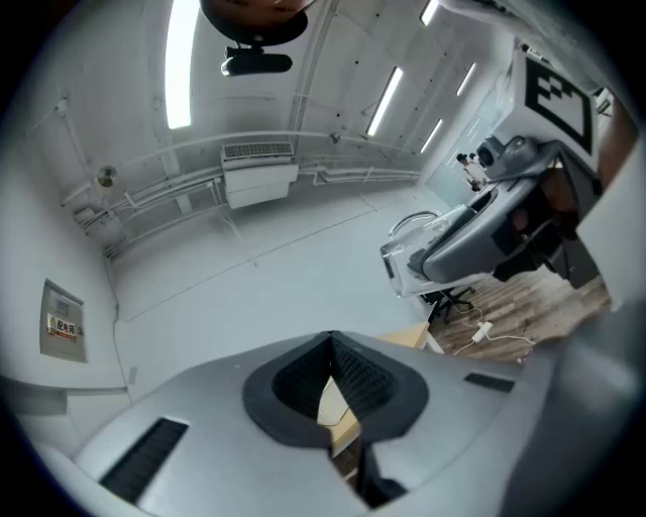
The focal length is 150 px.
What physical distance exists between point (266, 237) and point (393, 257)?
195.3 cm

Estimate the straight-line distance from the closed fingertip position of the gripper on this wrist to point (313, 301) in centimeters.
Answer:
159.0

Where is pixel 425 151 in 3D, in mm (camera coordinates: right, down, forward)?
(3555, -3720, 4145)

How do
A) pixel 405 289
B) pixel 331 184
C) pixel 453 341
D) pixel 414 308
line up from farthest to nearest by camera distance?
pixel 331 184
pixel 414 308
pixel 453 341
pixel 405 289

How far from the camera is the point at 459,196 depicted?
4092mm

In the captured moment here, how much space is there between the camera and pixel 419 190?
482.1 cm

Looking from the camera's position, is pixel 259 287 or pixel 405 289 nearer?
pixel 405 289

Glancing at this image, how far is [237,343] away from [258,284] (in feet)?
2.087

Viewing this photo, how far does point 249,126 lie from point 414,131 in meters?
4.579

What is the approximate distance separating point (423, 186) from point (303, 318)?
20.335ft

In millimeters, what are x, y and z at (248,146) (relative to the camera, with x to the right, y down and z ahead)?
(-837, -1228, 1370)

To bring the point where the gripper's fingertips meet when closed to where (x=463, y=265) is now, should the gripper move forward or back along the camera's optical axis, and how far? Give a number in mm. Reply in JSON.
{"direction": "back", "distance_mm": 22}

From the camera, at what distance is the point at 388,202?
135.11 inches

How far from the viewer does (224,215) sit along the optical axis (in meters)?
1.783

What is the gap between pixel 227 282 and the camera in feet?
4.774

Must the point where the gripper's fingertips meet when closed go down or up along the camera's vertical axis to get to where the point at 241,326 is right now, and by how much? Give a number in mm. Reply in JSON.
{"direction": "down", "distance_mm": 609}

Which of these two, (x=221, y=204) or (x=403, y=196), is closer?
(x=221, y=204)

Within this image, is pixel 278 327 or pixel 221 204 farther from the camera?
pixel 221 204

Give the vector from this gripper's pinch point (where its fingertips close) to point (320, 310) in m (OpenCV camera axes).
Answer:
(-0.050, 0.524, 1.491)

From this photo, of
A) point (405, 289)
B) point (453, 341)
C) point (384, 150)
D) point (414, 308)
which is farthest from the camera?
point (384, 150)

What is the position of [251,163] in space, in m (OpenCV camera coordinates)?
(-0.844, -1.101, 1.511)

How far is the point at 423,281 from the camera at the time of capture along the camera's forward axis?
121 millimetres

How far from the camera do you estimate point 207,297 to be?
130.3 cm

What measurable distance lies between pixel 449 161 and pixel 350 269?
18.130 feet

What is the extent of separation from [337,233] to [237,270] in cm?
148.2

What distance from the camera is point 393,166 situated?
380.4 cm

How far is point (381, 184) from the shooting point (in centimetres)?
394.5
